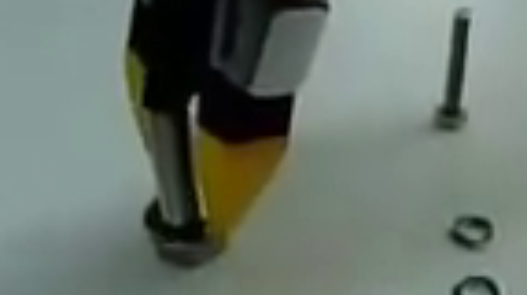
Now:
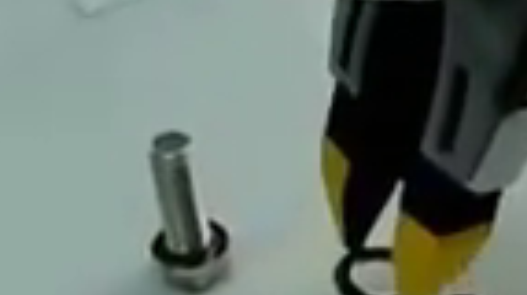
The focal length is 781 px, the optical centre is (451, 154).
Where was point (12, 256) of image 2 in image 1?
out of view
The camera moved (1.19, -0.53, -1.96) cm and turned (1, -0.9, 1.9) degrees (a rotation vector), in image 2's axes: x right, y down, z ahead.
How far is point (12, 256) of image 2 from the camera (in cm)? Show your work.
In image 1: out of view, so can't triangulate
Depth ~ 31.9 cm
